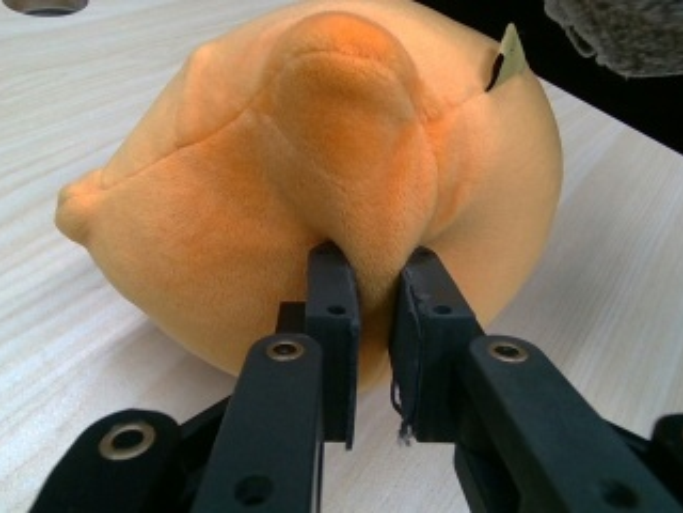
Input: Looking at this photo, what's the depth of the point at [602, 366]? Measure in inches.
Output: Close to 7.8in.
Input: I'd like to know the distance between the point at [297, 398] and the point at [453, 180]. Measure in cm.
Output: I'd say 5.9cm.
